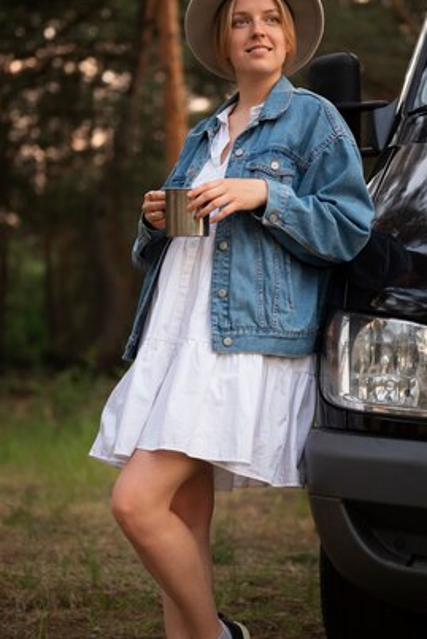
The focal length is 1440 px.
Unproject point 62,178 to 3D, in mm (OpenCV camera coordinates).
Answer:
(-2299, -2142, 21885)

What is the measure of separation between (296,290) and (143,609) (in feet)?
6.76

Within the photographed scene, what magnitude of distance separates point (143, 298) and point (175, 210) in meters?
0.40

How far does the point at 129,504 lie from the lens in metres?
3.36

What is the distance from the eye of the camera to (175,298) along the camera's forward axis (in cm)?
347

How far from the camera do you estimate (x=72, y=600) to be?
511 centimetres

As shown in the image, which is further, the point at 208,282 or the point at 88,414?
the point at 88,414

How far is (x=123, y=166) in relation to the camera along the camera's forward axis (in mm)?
20034

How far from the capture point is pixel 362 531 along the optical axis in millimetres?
3110

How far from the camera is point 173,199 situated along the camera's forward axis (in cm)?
324

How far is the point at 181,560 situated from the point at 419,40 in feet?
5.60

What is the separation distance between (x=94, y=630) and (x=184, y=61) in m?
15.5

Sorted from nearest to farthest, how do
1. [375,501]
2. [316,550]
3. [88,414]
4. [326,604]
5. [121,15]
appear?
[375,501] → [326,604] → [316,550] → [88,414] → [121,15]

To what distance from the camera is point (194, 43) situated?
3762mm

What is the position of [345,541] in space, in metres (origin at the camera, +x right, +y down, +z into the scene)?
(0.29, 0.48, 3.13)

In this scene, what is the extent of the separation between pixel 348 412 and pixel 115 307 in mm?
17744

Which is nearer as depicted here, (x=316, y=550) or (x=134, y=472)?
(x=134, y=472)

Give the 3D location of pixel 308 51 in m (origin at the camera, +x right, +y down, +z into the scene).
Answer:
(0.25, -0.70, 3.74)

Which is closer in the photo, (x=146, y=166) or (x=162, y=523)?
(x=162, y=523)

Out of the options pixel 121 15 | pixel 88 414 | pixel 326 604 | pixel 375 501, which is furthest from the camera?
pixel 121 15

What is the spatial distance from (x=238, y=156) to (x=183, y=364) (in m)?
0.53

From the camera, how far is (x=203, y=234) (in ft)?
10.6

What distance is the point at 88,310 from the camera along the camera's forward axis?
73.6 ft
